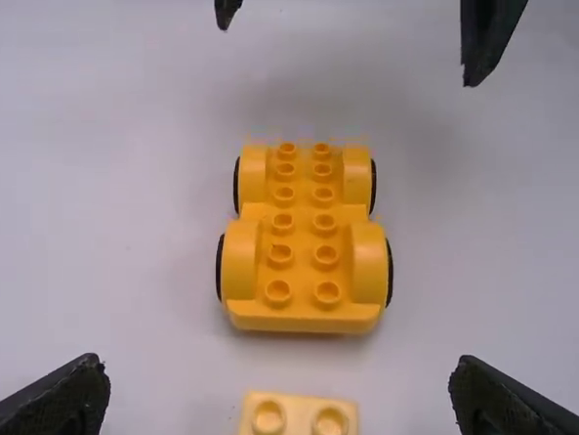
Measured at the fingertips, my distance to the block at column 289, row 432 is 1.9 cm.
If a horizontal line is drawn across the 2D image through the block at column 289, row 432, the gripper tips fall above it.
